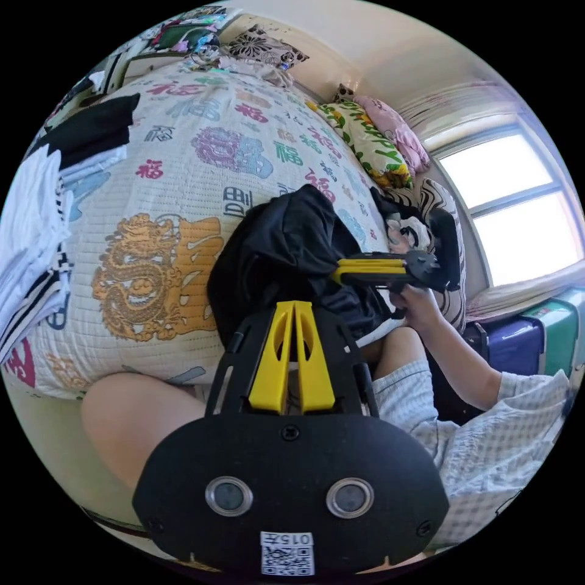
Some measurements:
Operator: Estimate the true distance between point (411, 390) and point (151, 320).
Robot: 54 cm
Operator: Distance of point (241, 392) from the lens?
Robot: 6 cm
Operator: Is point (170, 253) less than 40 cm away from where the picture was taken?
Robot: yes
